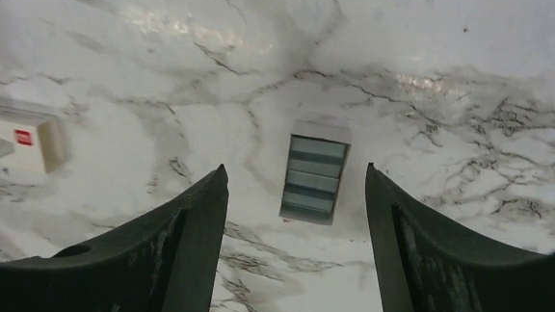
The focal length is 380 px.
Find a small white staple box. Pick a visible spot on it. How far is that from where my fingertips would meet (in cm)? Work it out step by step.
Where the fingertips would meet: pixel (295, 177), depth ≈ 14.9 cm
Small white staple box: pixel (31, 143), depth ≈ 19.4 cm
Forward = object depth - fingertip depth = 19.4 - 14.9 = 4.5 cm
Right of the fingertips ≈ -13.9 cm
Down from the fingertips ≈ -1.1 cm
Straight-line distance = √(forward² + right² + down²) = √(4.5² + (-13.9)² + (-1.1)²) = 14.7 cm
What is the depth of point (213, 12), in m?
0.170
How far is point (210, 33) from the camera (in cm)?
17.5
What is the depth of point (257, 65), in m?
0.180
